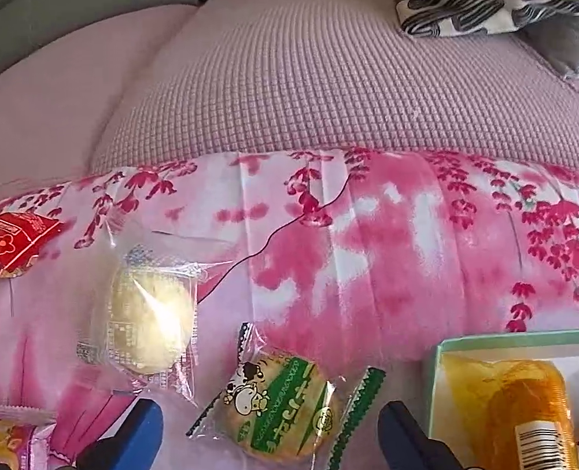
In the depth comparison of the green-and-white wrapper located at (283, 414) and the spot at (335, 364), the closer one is the green-and-white wrapper located at (283, 414).
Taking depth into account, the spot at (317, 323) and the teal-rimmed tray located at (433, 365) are 0.06 m apart.
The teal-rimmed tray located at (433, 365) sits 0.13 m from the camera.
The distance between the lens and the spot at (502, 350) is 0.13 m.
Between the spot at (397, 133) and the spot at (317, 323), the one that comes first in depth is the spot at (317, 323).
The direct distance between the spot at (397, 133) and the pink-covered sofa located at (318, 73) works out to 0.10 m.
